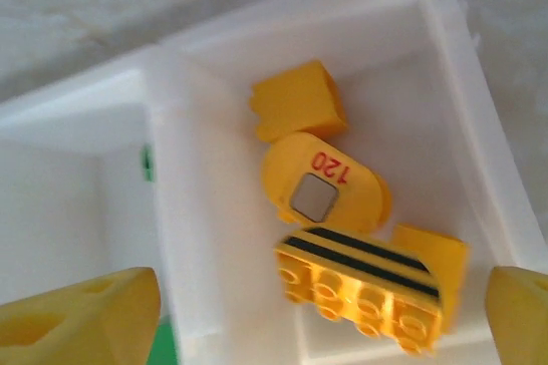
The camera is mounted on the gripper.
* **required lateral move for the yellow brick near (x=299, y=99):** left
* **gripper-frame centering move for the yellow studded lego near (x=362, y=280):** right 1.4 centimetres / down 3.3 centimetres
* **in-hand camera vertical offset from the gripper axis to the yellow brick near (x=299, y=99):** up 0.4 centimetres
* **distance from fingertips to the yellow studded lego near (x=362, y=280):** 4.9 centimetres
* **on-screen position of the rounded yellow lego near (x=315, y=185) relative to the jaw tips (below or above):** above
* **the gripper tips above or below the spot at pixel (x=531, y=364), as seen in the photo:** above
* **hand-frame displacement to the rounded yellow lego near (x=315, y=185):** left 0.3 centimetres / down 2.7 centimetres / forward 8.8 centimetres
